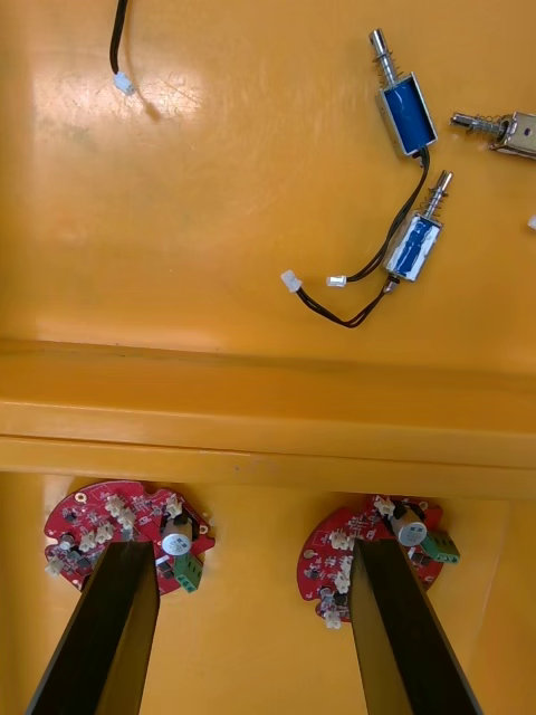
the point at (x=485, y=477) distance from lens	17.5 cm.
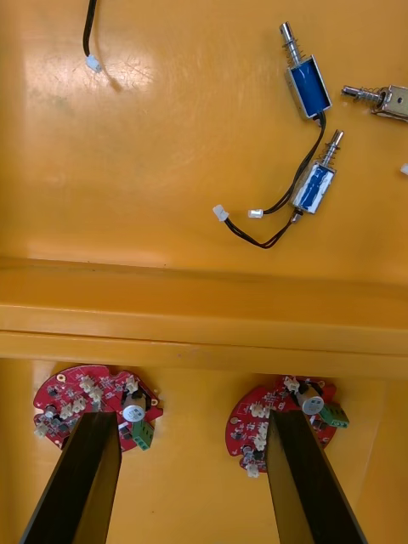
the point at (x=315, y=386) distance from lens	24.1 cm.
